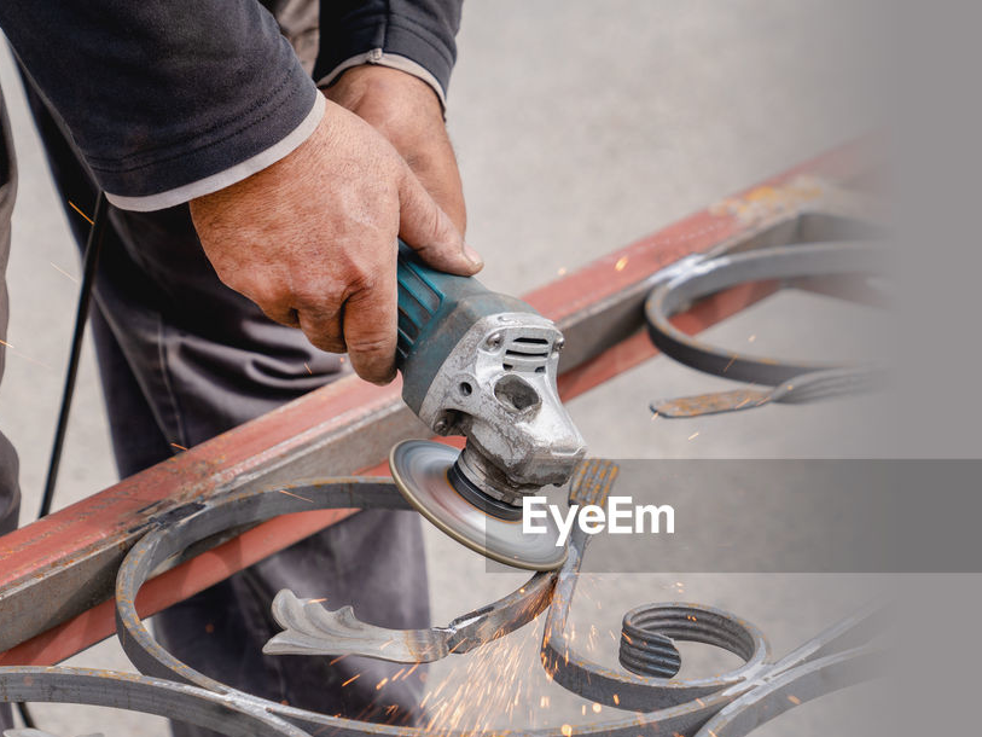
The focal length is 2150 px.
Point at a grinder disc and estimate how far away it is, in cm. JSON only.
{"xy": [463, 514], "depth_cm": 129.8}
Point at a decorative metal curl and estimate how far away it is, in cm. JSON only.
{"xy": [506, 615], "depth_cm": 129.7}
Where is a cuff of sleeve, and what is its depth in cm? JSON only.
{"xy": [231, 170], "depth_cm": 122.3}
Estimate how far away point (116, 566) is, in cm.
131.1
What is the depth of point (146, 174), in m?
1.224
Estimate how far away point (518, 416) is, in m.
1.260
